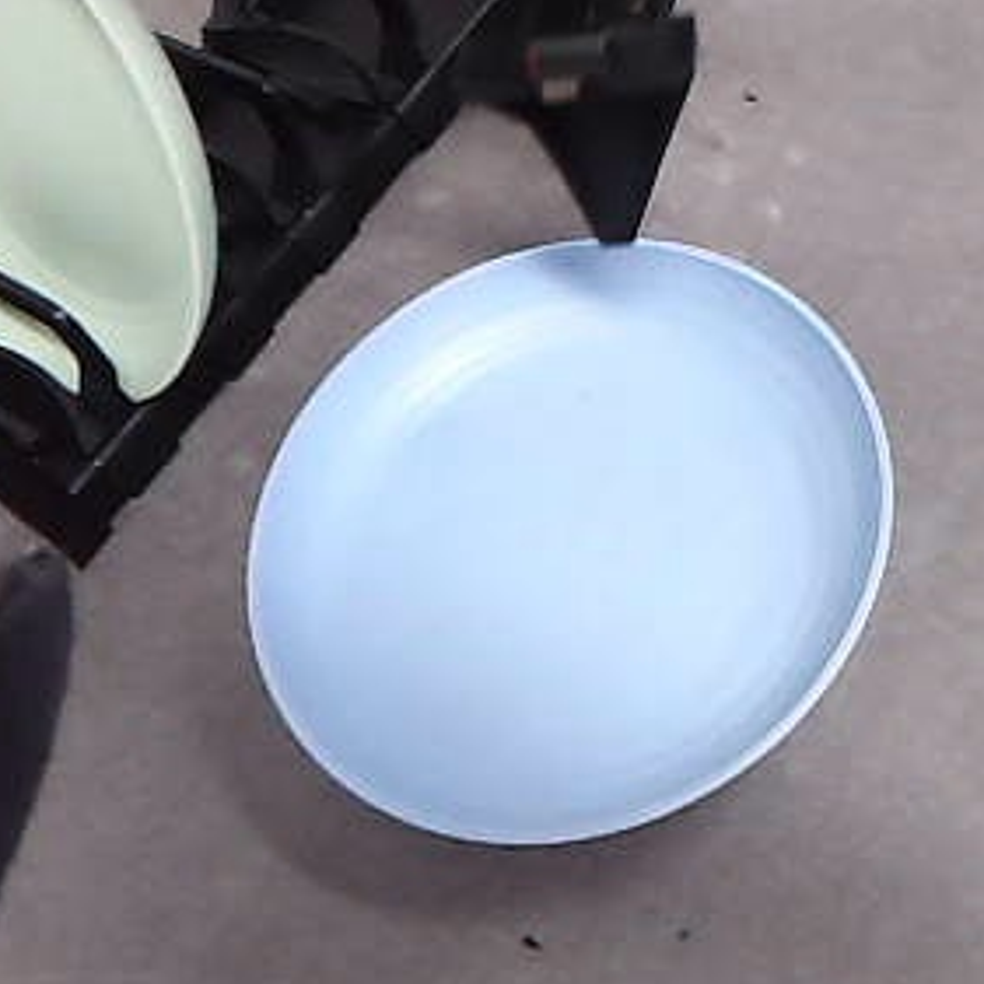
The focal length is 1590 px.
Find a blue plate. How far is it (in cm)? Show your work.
Location: (576, 523)
Endpoints: (271, 691), (869, 392)
Span in the image = √((869 − 271)² + (691 − 392)²) = 669 px
Actual span ≈ 19.9 cm
Depth = focal length × actual span / span in the image = 1590 × 19.9 / 669 = 47.3 cm
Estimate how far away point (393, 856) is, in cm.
45.6
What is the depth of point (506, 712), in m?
0.47
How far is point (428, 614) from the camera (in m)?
0.49
